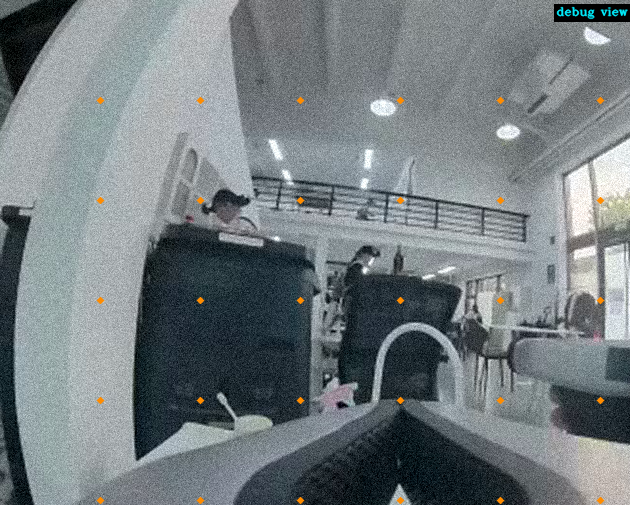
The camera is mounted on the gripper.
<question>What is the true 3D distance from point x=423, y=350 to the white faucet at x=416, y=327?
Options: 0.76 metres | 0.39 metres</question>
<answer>0.76 metres</answer>
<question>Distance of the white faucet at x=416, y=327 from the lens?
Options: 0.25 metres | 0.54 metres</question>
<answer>0.54 metres</answer>
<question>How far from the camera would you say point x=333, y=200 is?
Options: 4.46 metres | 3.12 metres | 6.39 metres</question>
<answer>6.39 metres</answer>
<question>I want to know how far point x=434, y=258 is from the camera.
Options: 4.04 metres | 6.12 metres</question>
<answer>6.12 metres</answer>
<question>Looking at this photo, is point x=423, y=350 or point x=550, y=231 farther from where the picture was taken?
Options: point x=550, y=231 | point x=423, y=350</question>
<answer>point x=550, y=231</answer>
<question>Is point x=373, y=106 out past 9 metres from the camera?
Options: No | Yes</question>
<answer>No</answer>
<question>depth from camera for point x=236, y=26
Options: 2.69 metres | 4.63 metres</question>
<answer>4.63 metres</answer>
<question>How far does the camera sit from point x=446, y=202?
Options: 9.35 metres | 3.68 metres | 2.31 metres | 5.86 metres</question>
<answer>5.86 metres</answer>
